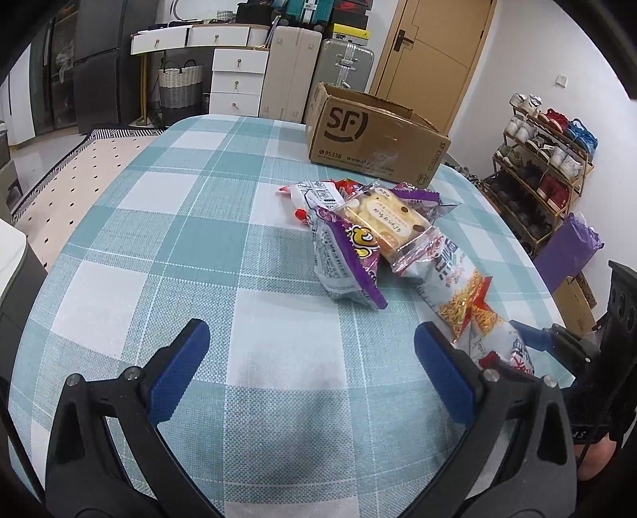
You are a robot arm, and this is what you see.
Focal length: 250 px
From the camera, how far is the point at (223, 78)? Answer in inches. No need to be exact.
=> Approx. 57 in
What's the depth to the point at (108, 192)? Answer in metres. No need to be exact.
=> Approx. 0.25 m
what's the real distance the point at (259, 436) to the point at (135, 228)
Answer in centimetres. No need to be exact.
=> Approx. 25 cm
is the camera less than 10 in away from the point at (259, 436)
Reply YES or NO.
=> YES
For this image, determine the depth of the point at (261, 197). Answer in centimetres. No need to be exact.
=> Approx. 32 cm
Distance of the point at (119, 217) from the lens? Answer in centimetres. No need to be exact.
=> Approx. 23 cm
